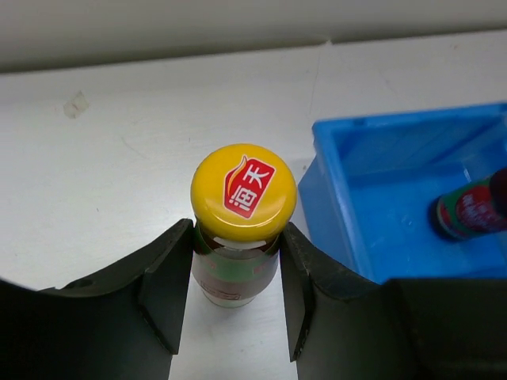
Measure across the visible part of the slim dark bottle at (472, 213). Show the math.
Real size ≈ 5.1 cm
Edges: (466, 185), (478, 236)
Apparent size = √((478 - 466)² + (236 - 185)²) = 52 px
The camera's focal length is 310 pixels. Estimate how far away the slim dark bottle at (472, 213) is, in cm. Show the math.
Distance from the camera = focal length · real size / apparent size = 310 · 5.1 / 52 = 30.4 cm
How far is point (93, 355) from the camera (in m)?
0.061
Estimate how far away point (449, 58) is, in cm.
42.8
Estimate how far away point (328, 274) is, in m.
0.082
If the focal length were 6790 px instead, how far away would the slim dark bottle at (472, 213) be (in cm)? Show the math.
Distance from the camera = focal length · real size / apparent size = 6790 · 5.1 / 52 = 665.9 cm
